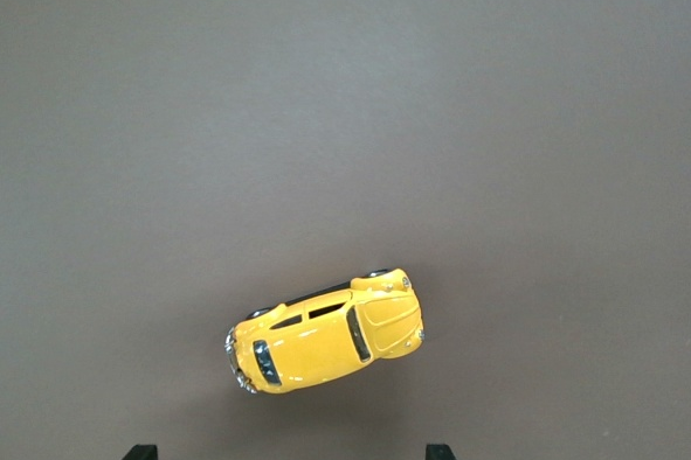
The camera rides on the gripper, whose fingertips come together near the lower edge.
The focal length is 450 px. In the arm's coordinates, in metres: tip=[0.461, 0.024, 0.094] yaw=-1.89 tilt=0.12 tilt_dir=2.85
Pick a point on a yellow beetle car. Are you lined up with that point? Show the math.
Yellow beetle car: at (319, 337)
Where the gripper would land: (301, 374)
Offset right in the image ≈ 0.010 m
Offset up in the image ≈ 0.020 m
Image right, in the arm's axes = (cos(yaw), sin(yaw)) = (cos(-1.89), sin(-1.89)) = (-0.314, -0.949)
Image up, in the arm's axes = (-sin(yaw), cos(yaw)) = (0.949, -0.314)
Move = offset right · image right + offset up · image up = 0.010 · (-0.314, -0.949) + 0.020 · (0.949, -0.314) = (0.016, -0.016) m
New position = tip + move = (0.461, 0.024) + (0.016, -0.016) = (0.477, 0.008) m
Length of the move = √(0.016² + (-0.016)²) = 0.023 m
Lined up (within 0.02 m)? 0.023 ≥ 0.02, so no
